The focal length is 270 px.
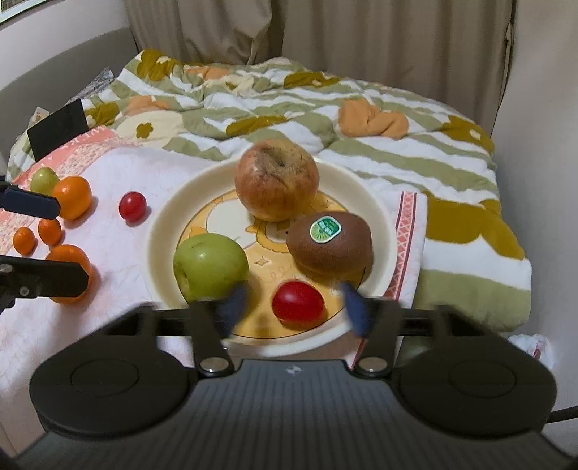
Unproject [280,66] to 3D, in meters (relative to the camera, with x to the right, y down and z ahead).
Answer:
(-0.056, -0.717, 1.101)

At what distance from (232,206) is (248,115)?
0.627 metres

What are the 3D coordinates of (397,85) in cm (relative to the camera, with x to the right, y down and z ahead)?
(50.6, -66.0, 112.1)

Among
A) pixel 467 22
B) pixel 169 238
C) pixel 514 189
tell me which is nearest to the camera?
pixel 169 238

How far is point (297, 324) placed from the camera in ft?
0.579

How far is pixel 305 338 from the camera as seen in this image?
157 mm

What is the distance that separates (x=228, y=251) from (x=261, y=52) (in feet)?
4.443

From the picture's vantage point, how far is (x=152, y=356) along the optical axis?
5.5cm

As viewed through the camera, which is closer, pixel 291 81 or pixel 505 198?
pixel 505 198

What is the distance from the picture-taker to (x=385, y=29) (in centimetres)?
93.2

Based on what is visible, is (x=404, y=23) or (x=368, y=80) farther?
(x=368, y=80)

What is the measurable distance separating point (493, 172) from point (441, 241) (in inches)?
17.61

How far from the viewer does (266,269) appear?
213 millimetres

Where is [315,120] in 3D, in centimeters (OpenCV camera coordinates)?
(6.1, -27.4, 69.0)

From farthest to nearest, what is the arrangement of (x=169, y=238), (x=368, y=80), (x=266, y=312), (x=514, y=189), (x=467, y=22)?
1. (x=368, y=80)
2. (x=467, y=22)
3. (x=514, y=189)
4. (x=169, y=238)
5. (x=266, y=312)

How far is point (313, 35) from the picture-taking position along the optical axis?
1.102 meters

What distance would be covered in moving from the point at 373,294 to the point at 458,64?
1289 mm

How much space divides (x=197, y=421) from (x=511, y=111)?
1.187m

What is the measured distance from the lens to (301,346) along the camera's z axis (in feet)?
0.465

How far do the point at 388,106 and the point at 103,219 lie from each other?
0.934 m

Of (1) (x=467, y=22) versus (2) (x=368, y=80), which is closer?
(1) (x=467, y=22)

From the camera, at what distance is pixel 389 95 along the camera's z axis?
37.50 inches

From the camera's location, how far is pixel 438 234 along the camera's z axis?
36.0cm
